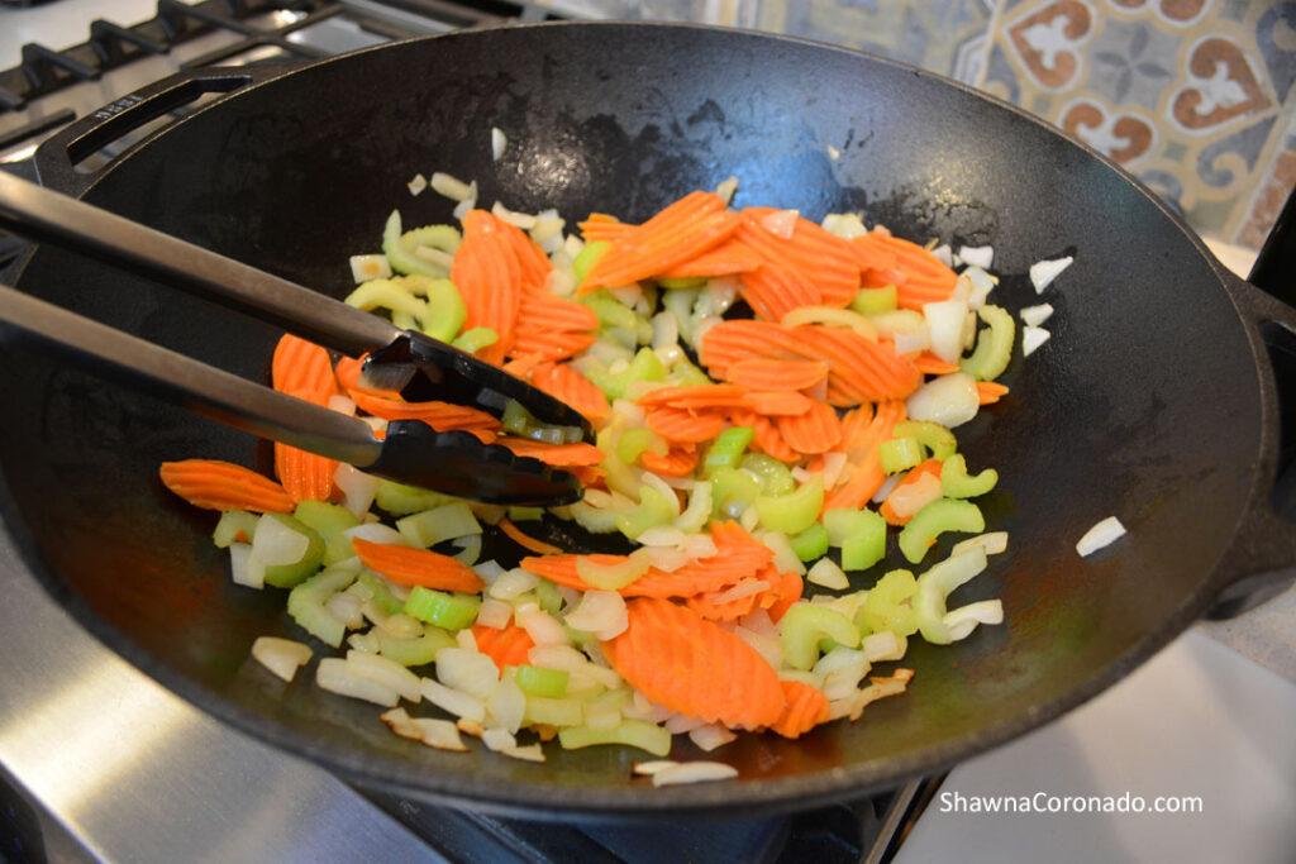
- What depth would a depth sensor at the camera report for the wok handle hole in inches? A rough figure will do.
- 18 inches.
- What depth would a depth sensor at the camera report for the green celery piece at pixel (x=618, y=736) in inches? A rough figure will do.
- 15 inches.
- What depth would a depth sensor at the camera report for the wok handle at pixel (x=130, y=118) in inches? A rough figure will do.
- 18 inches.
